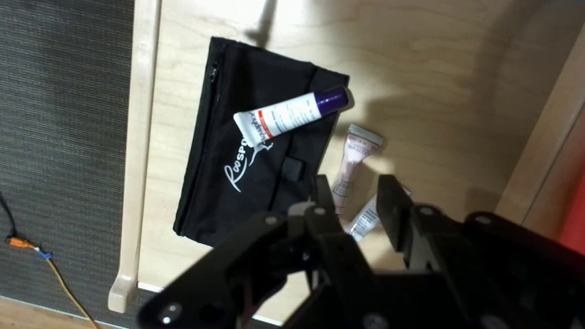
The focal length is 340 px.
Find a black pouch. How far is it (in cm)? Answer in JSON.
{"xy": [244, 181], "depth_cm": 27.1}
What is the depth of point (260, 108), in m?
0.247
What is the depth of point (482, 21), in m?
0.226
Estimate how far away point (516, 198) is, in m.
0.200
